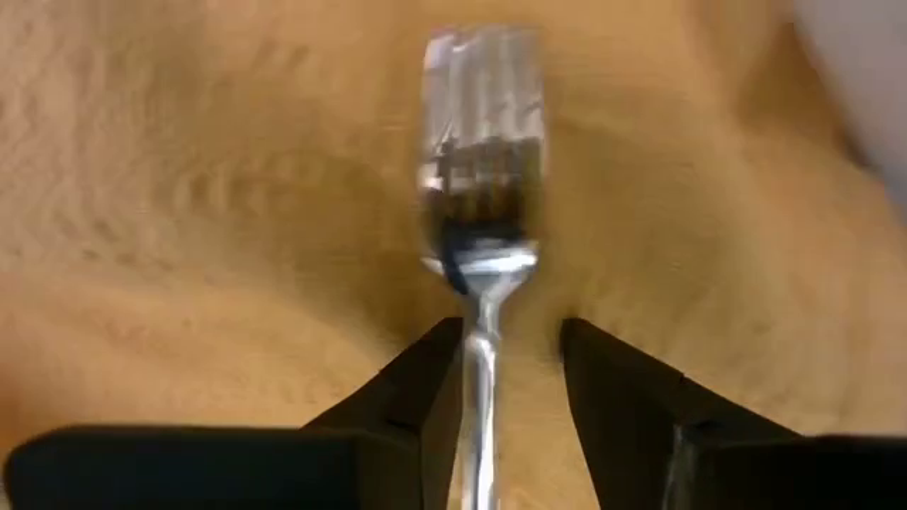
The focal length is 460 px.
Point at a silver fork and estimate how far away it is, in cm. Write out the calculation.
Location: (483, 143)
Edges: (428, 265), (530, 270)
Size in pixels = sqrt((530 - 428)**2 + (270 - 265)**2) = 102 px
Physical size ~ 2.2 cm
Depth = focal length * physical size / size in pixels = 460 * 2.2 / 102 = 9.9 cm
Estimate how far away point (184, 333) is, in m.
0.097
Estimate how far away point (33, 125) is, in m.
0.082
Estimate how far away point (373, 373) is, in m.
0.104
